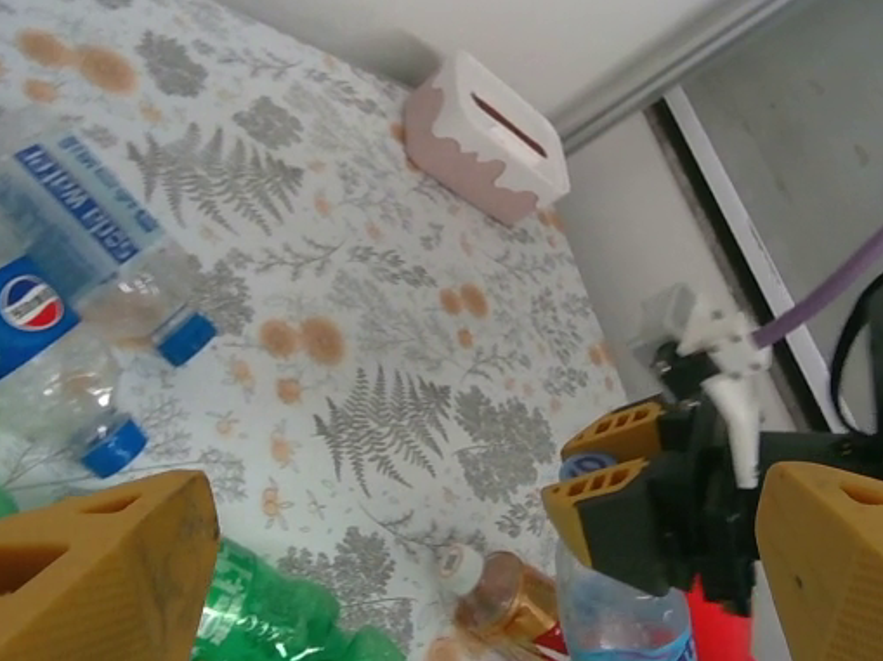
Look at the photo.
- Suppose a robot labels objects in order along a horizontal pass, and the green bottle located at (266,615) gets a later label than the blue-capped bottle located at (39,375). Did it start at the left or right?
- Left.
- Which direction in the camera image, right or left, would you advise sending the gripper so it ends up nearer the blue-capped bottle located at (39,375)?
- Left.
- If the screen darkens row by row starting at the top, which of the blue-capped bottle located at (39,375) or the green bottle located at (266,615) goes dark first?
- The blue-capped bottle.
